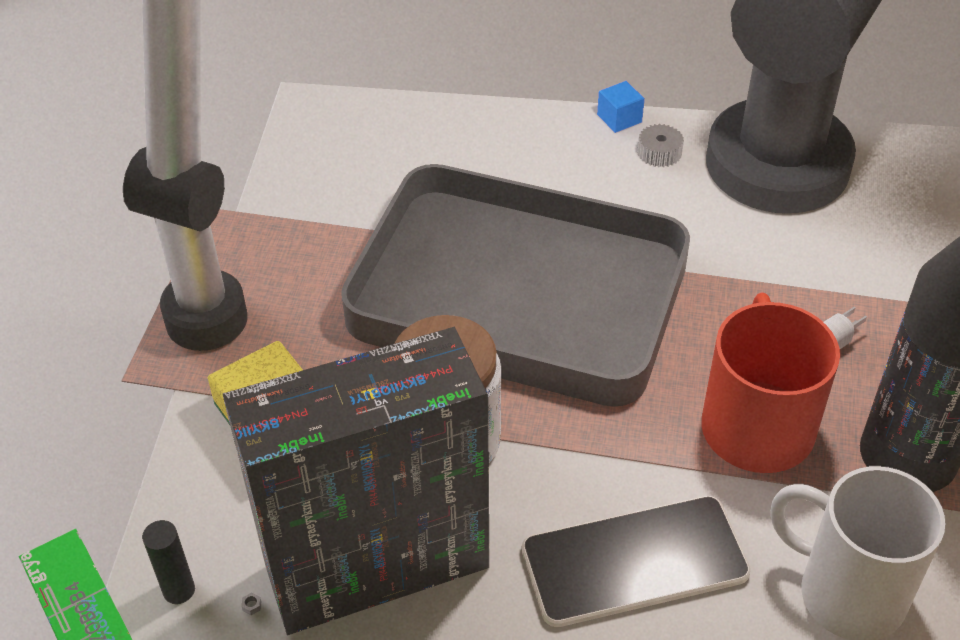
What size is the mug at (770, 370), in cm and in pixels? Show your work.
True span ~ 13.2 cm
Edges: (741, 468), (791, 305)
Apparent span = sqrt((791 - 741)**2 + (468 - 305)**2) = 170 px
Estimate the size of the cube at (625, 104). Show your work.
True span ~ 4.8 cm
Edges: (598, 115), (643, 97)
Apparent span = sqrt((643 - 598)**2 + (115 - 97)**2) = 48 px
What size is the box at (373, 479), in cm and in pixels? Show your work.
True span ~ 15.5 cm
Edges: (253, 514), (488, 447)
Apparent span = sqrt((488 - 253)**2 + (514 - 447)**2) = 244 px
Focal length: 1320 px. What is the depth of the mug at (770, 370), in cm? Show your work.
Depth = focal length * true span / apparent span = 1320 * 13.2 / 170 = 102.5 cm
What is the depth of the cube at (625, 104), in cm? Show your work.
Depth = focal length * true span / apparent span = 1320 * 4.8 / 48 = 132.0 cm
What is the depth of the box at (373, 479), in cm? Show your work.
Depth = focal length * true span / apparent span = 1320 * 15.5 / 244 = 83.9 cm
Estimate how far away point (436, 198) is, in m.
1.225
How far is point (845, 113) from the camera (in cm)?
251.4
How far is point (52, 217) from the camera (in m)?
2.344
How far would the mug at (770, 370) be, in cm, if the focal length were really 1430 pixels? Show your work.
Depth = focal length * true span / apparent span = 1430 * 13.2 / 170 = 111.0 cm
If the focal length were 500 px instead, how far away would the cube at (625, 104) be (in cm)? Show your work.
Depth = focal length * true span / apparent span = 500 * 4.8 / 48 = 50.0 cm
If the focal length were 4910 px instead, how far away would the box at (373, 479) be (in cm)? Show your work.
Depth = focal length * true span / apparent span = 4910 * 15.5 / 244 = 311.9 cm
